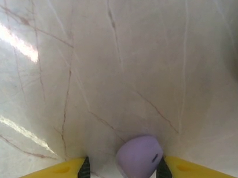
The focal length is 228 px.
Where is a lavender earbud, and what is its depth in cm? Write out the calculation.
Position in the image: (138, 158)
Edge pixels: (117, 152), (155, 170)
Size in pixels = sqrt((155 - 117)**2 + (170 - 152)**2) = 42 px
Actual size ~ 1.6 cm
Distance from the camera = focal length * actual size / size in pixels = 228 * 1.6 / 42 = 8.7 cm
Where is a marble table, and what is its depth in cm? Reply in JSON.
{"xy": [53, 30], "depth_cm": 6.2}
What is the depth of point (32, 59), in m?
0.067
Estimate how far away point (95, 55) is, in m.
0.066
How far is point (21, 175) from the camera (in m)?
0.096
